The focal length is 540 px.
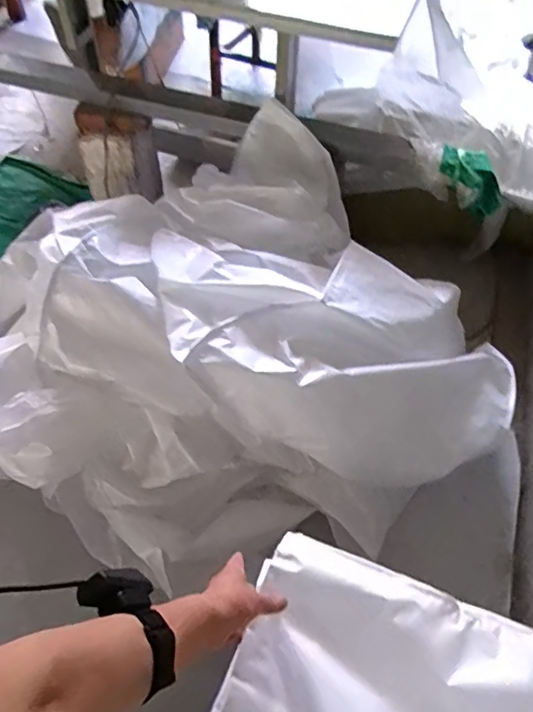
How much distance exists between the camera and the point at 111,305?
1.089 meters

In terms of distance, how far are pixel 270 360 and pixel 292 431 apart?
0.161m

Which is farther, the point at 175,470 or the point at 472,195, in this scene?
the point at 472,195

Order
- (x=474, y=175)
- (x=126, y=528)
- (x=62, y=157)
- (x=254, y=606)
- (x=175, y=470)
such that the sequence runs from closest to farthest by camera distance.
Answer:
(x=254, y=606) < (x=175, y=470) < (x=126, y=528) < (x=474, y=175) < (x=62, y=157)

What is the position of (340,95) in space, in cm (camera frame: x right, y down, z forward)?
(25.9, -91.4, 189.8)

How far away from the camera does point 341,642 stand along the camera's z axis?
0.637 m

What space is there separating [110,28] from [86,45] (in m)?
0.202

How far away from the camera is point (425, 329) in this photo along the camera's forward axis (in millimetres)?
1254

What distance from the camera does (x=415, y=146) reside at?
4.833ft

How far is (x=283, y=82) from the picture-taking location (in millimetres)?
1666

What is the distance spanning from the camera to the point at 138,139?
1721 mm

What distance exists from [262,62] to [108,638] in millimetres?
2709

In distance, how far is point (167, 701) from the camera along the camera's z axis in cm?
119.8

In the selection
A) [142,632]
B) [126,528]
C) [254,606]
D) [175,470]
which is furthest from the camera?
[126,528]

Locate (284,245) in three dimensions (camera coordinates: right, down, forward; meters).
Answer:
(0.044, -0.275, 1.352)

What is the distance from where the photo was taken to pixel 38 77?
2089 millimetres

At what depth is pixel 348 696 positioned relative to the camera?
2.005 ft

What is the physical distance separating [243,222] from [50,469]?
0.705 m

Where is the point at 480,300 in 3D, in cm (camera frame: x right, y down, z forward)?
(74.0, -19.2, 187.3)

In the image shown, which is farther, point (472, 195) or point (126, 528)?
point (472, 195)

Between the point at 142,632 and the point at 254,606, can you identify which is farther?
the point at 254,606

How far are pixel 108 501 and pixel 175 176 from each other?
4.984ft

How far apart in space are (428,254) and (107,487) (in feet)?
4.325
